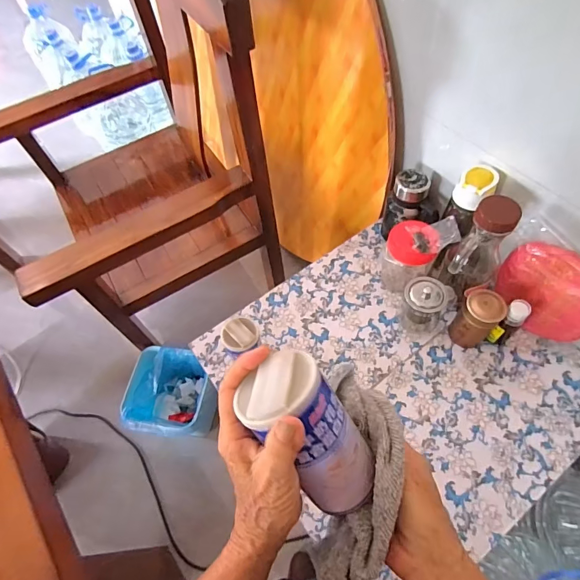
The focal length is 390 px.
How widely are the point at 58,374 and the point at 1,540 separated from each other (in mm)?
975

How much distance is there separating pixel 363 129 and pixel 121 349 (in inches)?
45.71

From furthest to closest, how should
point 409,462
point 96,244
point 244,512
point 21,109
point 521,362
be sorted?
point 21,109, point 96,244, point 521,362, point 409,462, point 244,512

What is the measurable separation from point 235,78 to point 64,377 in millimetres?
1204

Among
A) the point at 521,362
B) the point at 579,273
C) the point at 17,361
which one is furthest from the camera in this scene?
the point at 17,361

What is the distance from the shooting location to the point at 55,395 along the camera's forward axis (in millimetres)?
1325

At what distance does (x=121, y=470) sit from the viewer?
118.4 centimetres

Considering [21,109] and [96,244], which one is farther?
[21,109]

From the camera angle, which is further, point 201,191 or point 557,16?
point 201,191

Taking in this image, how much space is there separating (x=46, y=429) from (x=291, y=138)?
117.4cm

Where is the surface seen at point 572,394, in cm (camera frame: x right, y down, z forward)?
(50.0, 18.6, 68.8)

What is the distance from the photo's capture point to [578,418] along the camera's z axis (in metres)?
0.67

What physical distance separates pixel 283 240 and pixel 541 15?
103.8 centimetres

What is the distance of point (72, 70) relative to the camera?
1647 millimetres

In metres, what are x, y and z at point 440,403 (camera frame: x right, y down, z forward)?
(0.271, 0.204, 0.701)

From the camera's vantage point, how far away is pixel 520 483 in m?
0.63

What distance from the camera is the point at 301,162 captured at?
1102 millimetres

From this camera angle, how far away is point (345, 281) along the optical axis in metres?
0.85

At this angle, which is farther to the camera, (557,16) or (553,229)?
(553,229)

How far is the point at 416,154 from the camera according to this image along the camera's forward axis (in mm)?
809

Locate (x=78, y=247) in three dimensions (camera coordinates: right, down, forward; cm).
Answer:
(-45.7, -9.3, 84.2)

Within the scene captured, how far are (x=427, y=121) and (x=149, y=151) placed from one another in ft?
3.21

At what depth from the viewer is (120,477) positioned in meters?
1.18
